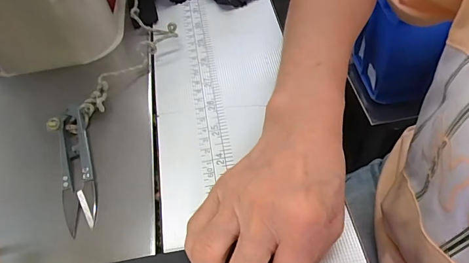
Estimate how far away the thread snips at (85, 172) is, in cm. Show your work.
Opposite edges: (63, 113), (75, 237)
Real size ≈ 8.9 cm
Size in the image = √((75 - 63)² + (237 - 113)²) = 125 px
Focal length ≈ 370 px
Distance from the camera = focal length · real size / size in the image = 370 · 8.9 / 125 = 26.3 cm
